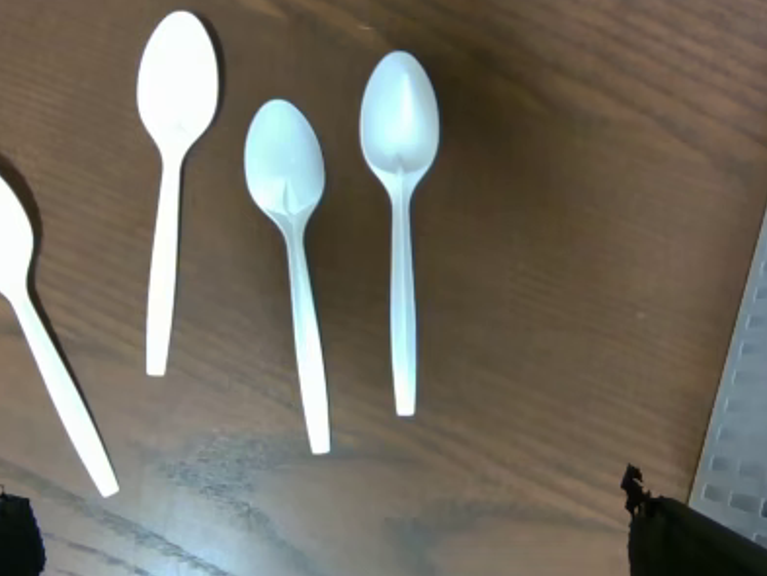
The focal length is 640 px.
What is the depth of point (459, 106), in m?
0.309
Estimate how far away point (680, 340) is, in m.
0.303
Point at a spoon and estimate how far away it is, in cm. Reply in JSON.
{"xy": [397, 102], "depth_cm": 29.2}
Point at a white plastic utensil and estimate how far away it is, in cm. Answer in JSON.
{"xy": [176, 88], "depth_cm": 29.7}
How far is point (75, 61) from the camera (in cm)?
30.3
